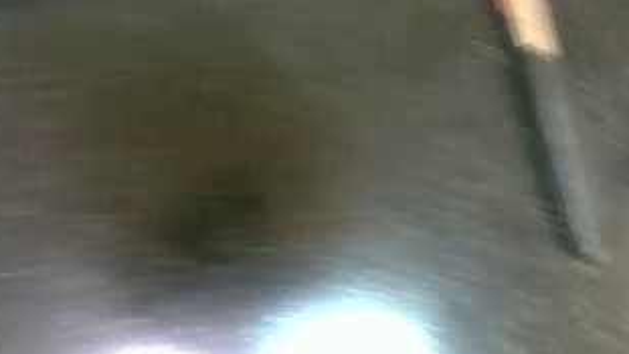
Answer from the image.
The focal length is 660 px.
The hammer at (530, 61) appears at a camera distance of 239 millimetres.
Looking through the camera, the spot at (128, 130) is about 221 millimetres away.
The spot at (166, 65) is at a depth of 223 millimetres.
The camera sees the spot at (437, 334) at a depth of 231 millimetres.
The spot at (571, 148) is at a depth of 240 millimetres.
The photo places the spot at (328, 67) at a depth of 230 millimetres.
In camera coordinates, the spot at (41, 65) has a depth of 219 millimetres.
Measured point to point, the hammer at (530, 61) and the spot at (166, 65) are 127 millimetres apart.
